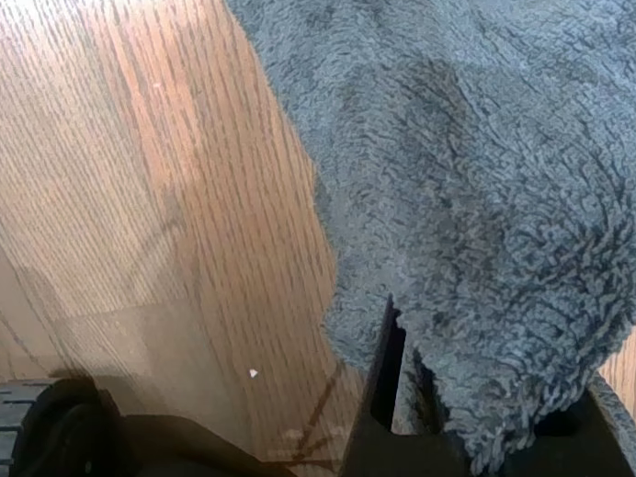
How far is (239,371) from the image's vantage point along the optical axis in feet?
1.77

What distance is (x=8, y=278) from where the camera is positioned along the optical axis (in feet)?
1.76

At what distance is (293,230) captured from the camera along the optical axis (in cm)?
48.6

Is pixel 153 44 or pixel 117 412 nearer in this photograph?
pixel 153 44

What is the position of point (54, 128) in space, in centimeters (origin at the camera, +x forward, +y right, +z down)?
(48.4, -19.3, -8.1)

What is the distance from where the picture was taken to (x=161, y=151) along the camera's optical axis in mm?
478

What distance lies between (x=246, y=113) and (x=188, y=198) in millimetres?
83

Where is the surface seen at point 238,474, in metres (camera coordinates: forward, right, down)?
(0.580, -0.075, 0.229)

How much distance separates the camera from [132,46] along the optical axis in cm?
45.5

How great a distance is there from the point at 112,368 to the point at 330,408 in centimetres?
19.6

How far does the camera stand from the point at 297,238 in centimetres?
48.8

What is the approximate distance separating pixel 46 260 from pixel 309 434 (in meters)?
0.27

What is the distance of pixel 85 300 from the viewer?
534 mm

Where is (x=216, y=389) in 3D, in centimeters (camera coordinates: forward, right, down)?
(55.0, -8.9, 13.7)

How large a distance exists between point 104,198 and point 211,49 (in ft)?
0.48

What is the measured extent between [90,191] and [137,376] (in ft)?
0.56

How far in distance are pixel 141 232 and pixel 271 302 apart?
0.12m

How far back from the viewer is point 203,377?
0.55 metres

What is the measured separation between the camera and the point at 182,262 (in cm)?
50.9
